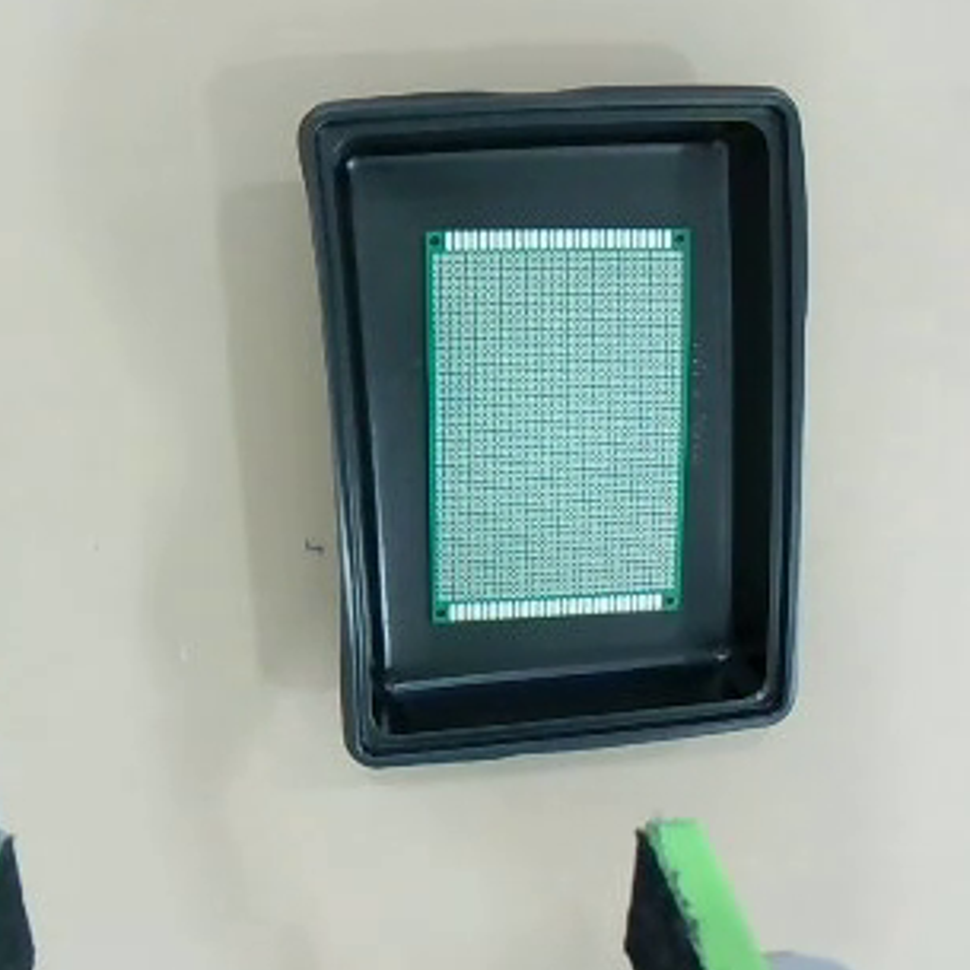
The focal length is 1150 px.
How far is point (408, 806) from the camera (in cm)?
37.3
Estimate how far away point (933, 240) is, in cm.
32.6
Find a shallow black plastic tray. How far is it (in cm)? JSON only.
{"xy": [704, 160], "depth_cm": 31.5}
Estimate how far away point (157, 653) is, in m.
0.36
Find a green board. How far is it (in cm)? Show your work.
Location: (558, 325)
Edge pixels: (558, 230), (558, 615)
Size in pixels = 615 - 230 = 385 px
True size ~ 11.8 cm
Depth = focal length * true size / size in pixels = 1150 * 11.8 / 385 = 35.2 cm
